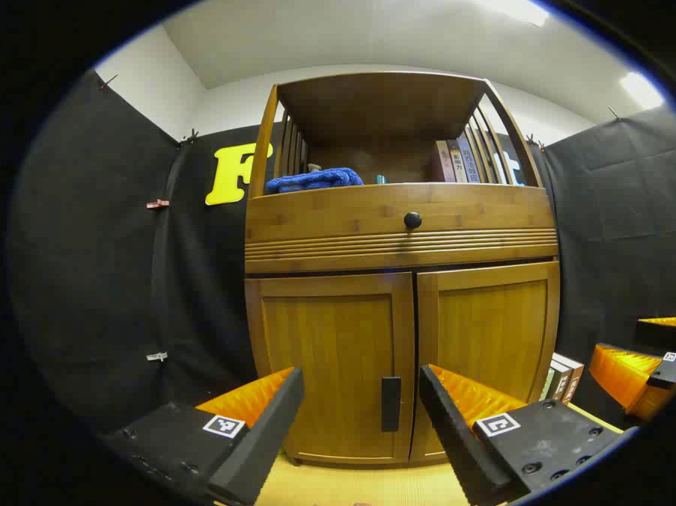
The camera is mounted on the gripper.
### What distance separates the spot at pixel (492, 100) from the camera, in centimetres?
About 40.4 centimetres from the camera.

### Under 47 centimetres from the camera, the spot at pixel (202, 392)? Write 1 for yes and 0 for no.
0

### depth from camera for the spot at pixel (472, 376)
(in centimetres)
Its depth is about 31.6 centimetres.

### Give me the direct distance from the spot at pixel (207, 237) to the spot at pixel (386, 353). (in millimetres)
834 millimetres or so.

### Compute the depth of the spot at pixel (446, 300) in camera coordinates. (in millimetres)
Approximately 338 millimetres.

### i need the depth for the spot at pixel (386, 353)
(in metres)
It's roughly 0.346 metres from the lens.

